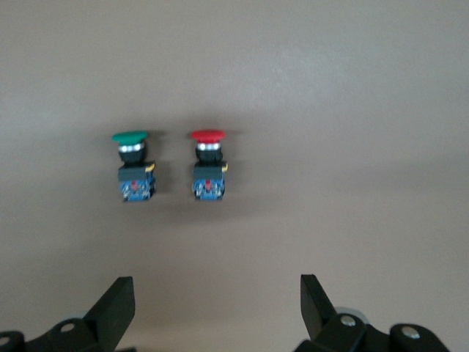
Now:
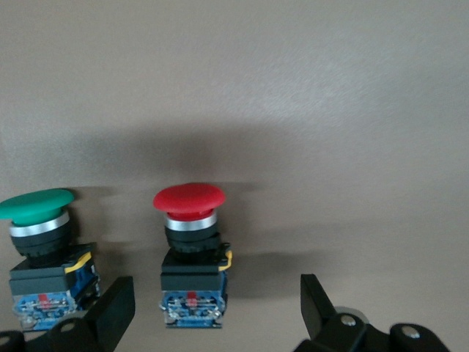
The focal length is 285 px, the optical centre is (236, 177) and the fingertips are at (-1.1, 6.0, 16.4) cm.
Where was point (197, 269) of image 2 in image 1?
[211, 168]
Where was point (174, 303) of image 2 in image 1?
[199, 186]
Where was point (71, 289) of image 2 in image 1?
[147, 179]
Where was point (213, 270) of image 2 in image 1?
[219, 169]
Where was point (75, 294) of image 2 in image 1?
[148, 183]
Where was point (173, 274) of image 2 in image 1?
[199, 171]
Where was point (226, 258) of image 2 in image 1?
[225, 165]
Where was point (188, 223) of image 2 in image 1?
[207, 145]
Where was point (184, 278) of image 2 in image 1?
[204, 173]
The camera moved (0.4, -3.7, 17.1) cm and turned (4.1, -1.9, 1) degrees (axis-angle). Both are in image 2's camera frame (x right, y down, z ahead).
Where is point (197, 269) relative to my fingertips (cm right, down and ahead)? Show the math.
In image 1: (211, 168)
Lens distortion: small
With the camera's turn undone = (211, 168) rotated by (-4.1, 1.9, -1) degrees = (221, 189)
Shift in y = 189 − 269 = -80 px
Pixels from centre = 189 − 177 = 12 px
Depth = (focal length × move down − pixels from centre × move ahead) / shift = (285 × (-3.7) − 12 × 17.1) / (-80) = (-1054.5 − 205.2) / (-80) = -1259.7 / (-80) = 15.7 cm
Right of the camera = (x − centre x) × depth / focal length = (197 − 236) × 15.7 / 285 = -2.1 cm
Down from the camera = (y − centre y) × depth / focal length = (269 − 177) × 15.7 / 285 = 5.1 cm
Offset = (right, down, depth) − fingertips = (-2.1, 5.1, 15.7) − (-1.1, 6.0, 16.4) = (-1.0, -0.9, -0.7) cm
Is that point where the fingertips would close? yes
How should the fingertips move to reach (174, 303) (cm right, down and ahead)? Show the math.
In image 1: (199, 186)
Lens distortion: small
With the camera's turn undone = (199, 186) rotated by (-4.1, 1.9, -1) degrees = (209, 207)
Shift in y = 207 − 303 = -96 px
Pixels from centre = 207 − 177 = 30 px
Depth = (focal length × move down − pixels from centre × move ahead) / shift = (285 × (-3.7) − 30 × 17.1) / (-96) = (-1054.5 − 513) / (-96) = -1567.5 / (-96) = 16.3 cm
Right of the camera = (x − centre x) × depth / focal length = (174 − 236) × 16.3 / 285 = -3.5 cm
Down from the camera = (y − centre y) × depth / focal length = (303 − 177) × 16.3 / 285 = 7.2 cm
Offset = (right, down, depth) − fingertips = (-3.5, 7.2, 16.3) − (-1.1, 6.0, 16.4) = (-2.4, 1.2, -0.1) cm
Is that point where the fingertips would close? maybe
